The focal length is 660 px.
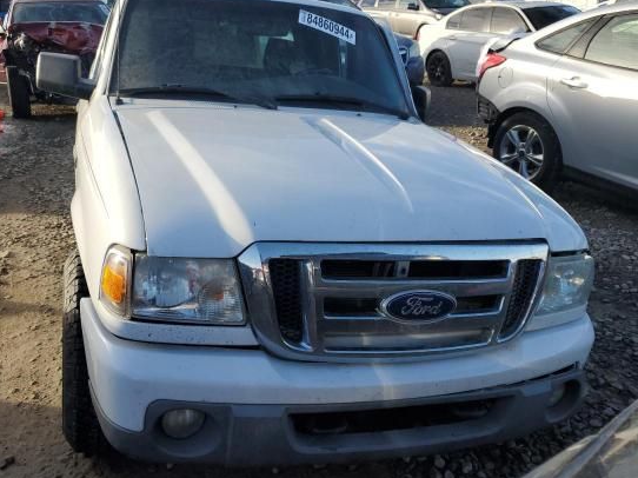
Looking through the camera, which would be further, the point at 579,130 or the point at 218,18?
the point at 579,130

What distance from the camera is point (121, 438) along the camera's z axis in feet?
6.34

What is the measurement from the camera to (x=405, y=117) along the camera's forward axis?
344 centimetres

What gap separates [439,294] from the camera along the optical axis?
204 cm

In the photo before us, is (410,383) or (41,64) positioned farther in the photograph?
(41,64)

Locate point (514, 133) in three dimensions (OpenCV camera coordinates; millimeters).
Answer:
(1839, -990, 6245)

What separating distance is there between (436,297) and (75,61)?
2.29 meters

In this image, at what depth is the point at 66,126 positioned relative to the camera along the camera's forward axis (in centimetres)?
917

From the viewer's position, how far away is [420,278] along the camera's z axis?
2.02 meters

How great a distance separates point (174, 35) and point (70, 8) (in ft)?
27.1

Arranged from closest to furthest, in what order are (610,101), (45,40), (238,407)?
(238,407) → (610,101) → (45,40)

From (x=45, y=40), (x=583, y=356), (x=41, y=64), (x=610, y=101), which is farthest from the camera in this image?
(x=45, y=40)

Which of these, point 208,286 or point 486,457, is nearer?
point 208,286

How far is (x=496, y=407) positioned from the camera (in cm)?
223

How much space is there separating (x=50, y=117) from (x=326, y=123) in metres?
8.07

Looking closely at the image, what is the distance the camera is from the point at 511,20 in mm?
11538

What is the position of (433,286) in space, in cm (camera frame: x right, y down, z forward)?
(35, 15, 203)

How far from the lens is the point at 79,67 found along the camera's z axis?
3.33 meters

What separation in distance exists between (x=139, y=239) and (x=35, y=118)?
8.81 metres

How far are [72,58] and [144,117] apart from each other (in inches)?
31.4

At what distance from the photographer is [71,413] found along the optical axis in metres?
2.30

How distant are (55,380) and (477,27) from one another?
432 inches

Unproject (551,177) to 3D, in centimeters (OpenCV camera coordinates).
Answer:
(206, -55, 590)
